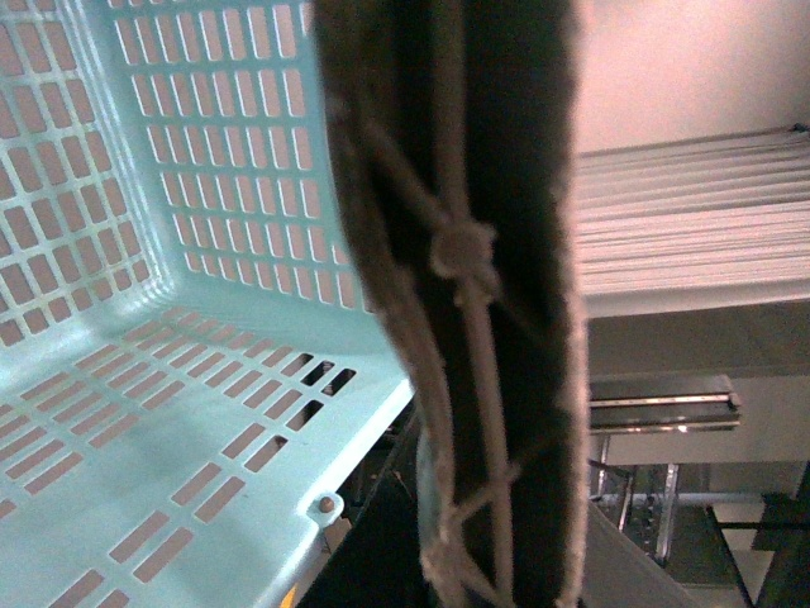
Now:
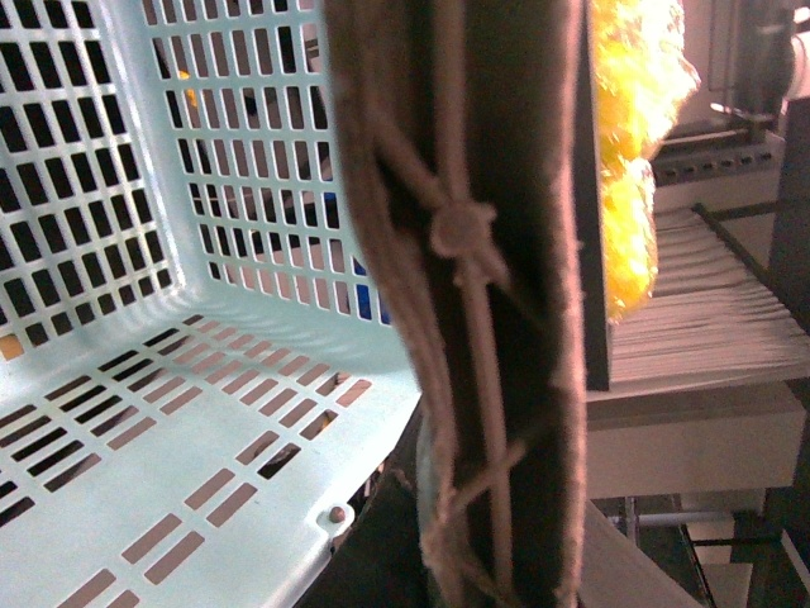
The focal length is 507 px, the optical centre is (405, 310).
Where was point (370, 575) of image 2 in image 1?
on the gripper
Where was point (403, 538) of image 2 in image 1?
on the gripper
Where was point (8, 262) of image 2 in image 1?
out of view
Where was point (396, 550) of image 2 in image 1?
on the gripper
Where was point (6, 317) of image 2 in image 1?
out of view
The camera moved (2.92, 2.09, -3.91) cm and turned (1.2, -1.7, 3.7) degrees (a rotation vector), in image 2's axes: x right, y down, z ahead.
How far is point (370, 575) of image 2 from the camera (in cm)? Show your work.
Same point in image 1: it moves with the camera, so can't triangulate
Estimated depth ≈ 6.4 cm
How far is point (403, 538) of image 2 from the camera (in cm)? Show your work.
Same point in image 1: it moves with the camera, so can't triangulate
Estimated depth ≈ 7.0 cm
